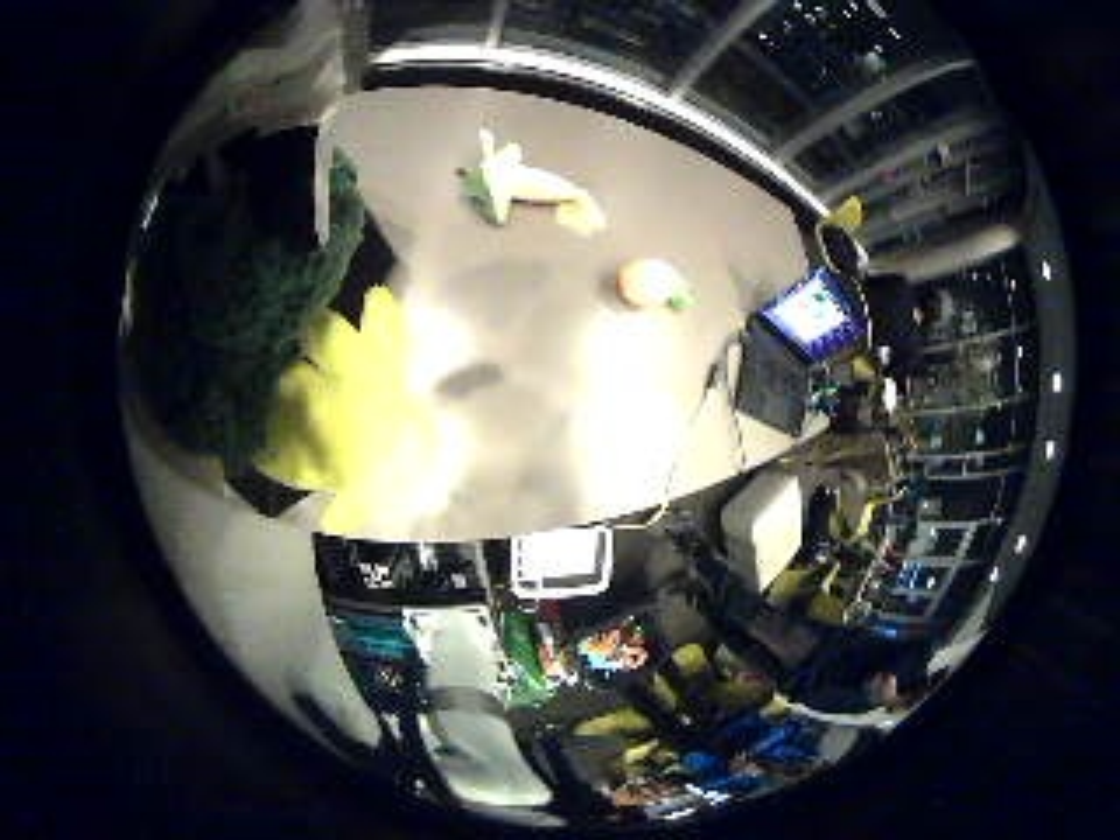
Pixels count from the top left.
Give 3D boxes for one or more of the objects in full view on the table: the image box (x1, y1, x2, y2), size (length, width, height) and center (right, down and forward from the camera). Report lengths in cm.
- banana plush toy: [466, 130, 606, 234]; [27.6, 16.3, 5.8]; [-6.6, -36.7, 33.7] cm
- orange peach toy: [616, 259, 693, 312]; [19.2, 7.6, 8.3]; [19.0, -23.7, 40.6] cm

